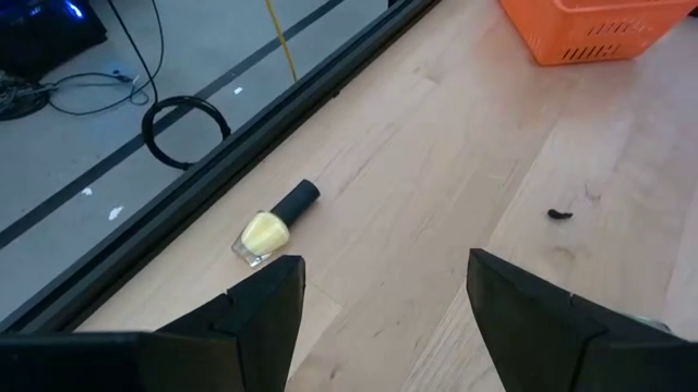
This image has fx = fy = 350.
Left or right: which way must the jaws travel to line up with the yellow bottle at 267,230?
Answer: Should be left.
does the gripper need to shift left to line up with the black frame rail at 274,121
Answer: Yep.
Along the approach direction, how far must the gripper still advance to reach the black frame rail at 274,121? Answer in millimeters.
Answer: 160mm in the pointing direction.
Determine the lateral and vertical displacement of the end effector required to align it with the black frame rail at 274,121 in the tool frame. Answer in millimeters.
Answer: Shift 66mm left and 22mm up.
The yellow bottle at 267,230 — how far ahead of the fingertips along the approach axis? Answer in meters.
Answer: 0.090m in the pointing direction.
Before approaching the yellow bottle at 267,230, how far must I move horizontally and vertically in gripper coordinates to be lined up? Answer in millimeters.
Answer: It's 59mm left and 32mm down in the gripper's frame.
